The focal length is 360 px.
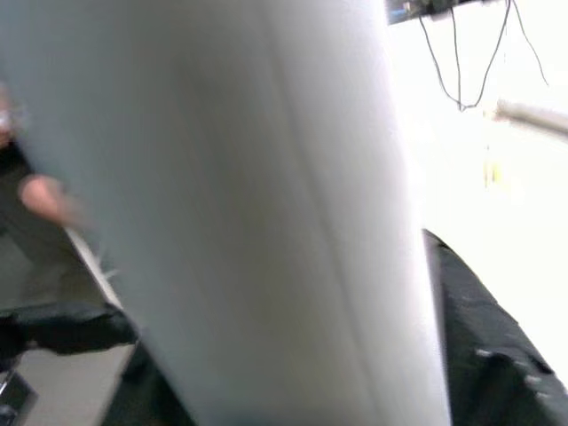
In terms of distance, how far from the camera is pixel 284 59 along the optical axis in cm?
4.9

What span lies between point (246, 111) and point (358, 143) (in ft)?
0.059

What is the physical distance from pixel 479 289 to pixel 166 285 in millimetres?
58

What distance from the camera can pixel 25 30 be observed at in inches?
1.94

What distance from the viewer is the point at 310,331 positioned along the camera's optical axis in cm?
6.0

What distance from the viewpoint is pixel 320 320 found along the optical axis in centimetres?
6.0

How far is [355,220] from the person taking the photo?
0.186ft

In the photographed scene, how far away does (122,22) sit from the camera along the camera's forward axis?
4.7 cm

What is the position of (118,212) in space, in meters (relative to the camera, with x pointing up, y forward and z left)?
(0.000, 0.057, 0.026)

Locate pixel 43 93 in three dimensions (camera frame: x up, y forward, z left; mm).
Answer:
(17, 51, 35)

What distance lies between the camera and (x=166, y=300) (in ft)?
0.200

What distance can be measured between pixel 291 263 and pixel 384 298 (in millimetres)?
19

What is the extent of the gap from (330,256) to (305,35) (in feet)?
0.106

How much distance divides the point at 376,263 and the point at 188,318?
1.30 inches

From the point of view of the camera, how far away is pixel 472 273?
73mm

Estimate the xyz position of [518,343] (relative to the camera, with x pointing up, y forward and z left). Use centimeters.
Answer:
(-2.3, 6.1, -4.0)

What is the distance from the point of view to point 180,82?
4.9 centimetres
